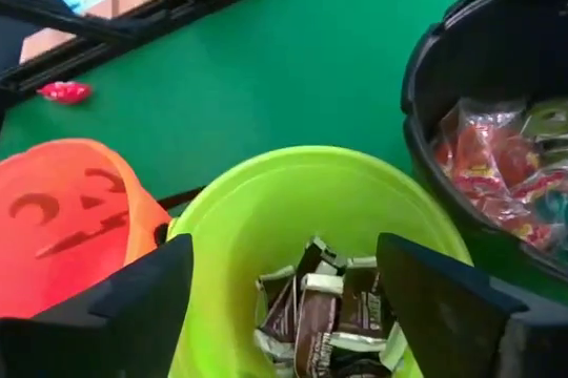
If the gripper were to line up with the black bucket at (x=503, y=51), would it shift left or right? -> Right.
how far ahead along the gripper direction is the lime green bucket at (x=305, y=192) -> 102 mm.
Lateral offset, tool tip to the lime green bucket at (x=305, y=192)? -> 19 mm right.
What is the distance between the camera and the black bucket at (x=503, y=51)? -> 204 mm.
Tell me the up/down offset of the black bucket at (x=503, y=51) relative to the end effector's line of sight in the wrist image. -> 62 mm up.
